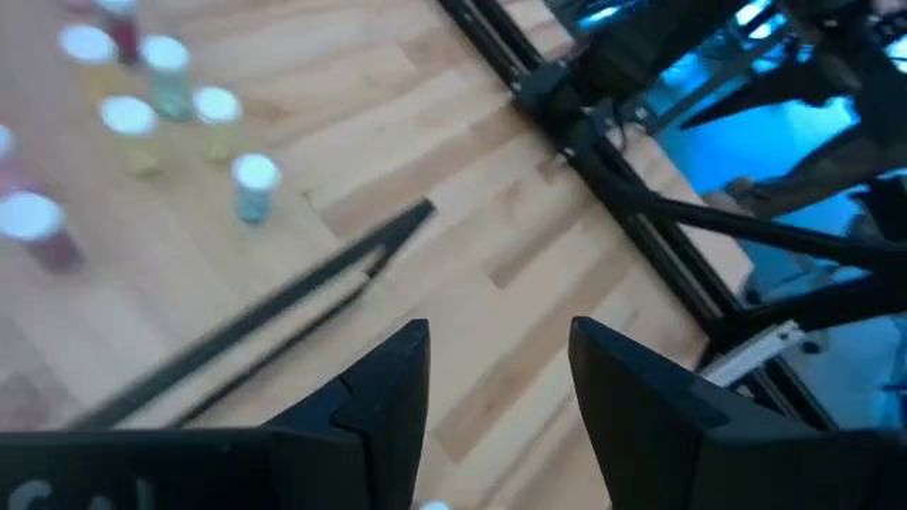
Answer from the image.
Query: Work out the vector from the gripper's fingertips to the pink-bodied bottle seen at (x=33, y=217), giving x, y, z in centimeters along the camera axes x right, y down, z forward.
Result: (-23.8, -4.2, 13.4)
